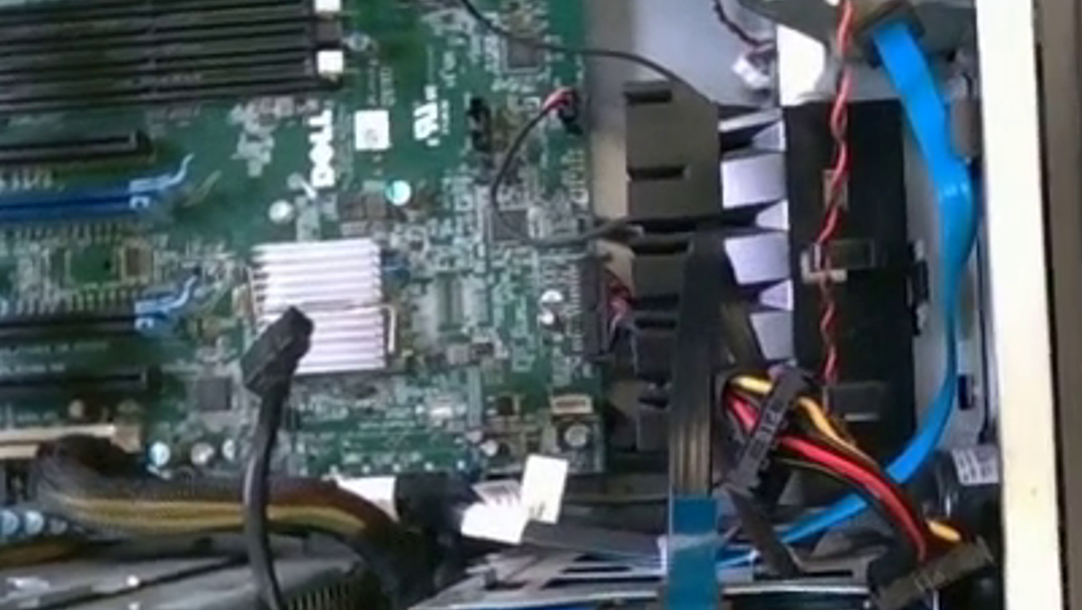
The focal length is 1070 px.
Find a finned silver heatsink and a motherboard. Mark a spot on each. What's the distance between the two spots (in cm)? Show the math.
Finned silver heatsink: at (330, 279), depth ≈ 36.1 cm
Motherboard: at (163, 90), depth ≈ 37.0 cm
Gap across the image ≈ 9.2 cm
Depth gap = 37.0 - 36.1 = 0.9 cm
Distance = sqrt(gap across the image^2 + depth gap^2) = sqrt(9.2^2 + 0.9^2) = 9.2 cm
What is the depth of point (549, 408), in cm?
36.5
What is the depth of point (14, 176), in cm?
37.4
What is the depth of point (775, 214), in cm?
28.0
